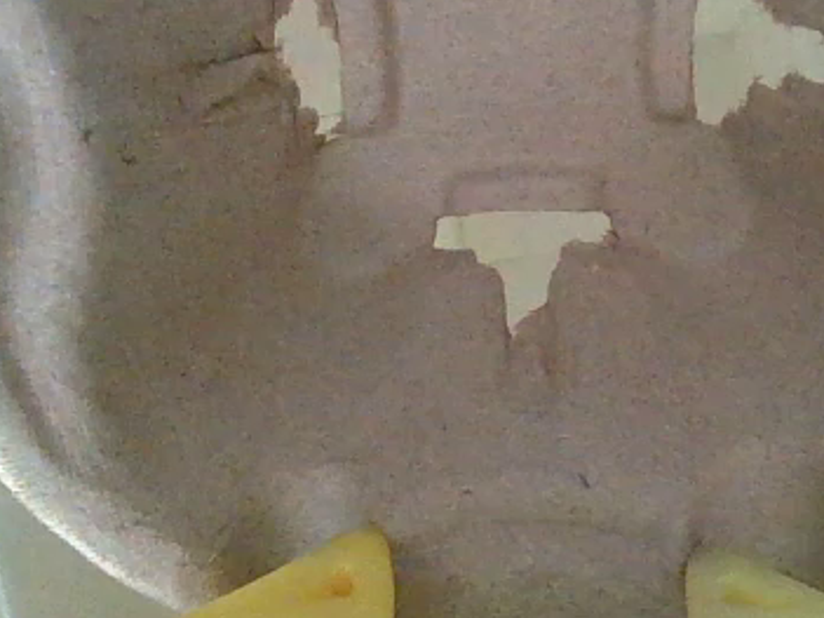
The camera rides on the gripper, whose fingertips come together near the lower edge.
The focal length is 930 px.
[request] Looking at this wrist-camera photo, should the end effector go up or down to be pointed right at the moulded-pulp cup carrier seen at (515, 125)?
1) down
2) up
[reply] 2
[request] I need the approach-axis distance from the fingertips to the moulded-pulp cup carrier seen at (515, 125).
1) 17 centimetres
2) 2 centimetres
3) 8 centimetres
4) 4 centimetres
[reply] 4
